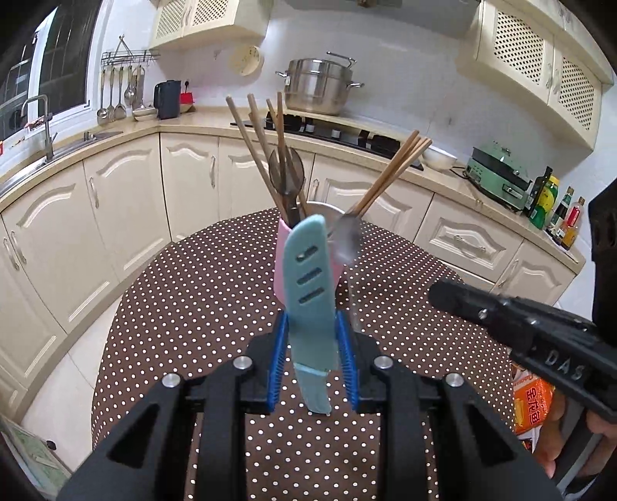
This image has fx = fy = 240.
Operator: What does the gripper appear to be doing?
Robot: It appears to be picking up or placing a light blue slotted utensil near the utensil holder on the table.
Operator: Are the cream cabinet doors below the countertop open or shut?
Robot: The cabinet doors below the countertop are shut.
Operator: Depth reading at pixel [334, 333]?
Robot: Somewhere near 0.114 meters.
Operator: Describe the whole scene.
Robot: A black gripper with blue-tipped fingers is at a light blue slotted utensil over a table with a brown, white-dotted cover. Behind it, a pink container holds wooden sticks and metal utensils. The room is a kitchen with cream cabinets, a sink by a window, a stove with a large metal pot, and bottles on the counter.
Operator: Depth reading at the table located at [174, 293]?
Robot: The depth is 0.262 meters.
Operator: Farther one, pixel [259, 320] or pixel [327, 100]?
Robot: That's pixel [327, 100].
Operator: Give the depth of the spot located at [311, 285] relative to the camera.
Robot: The camera is 0.102 meters from the spot located at [311, 285].
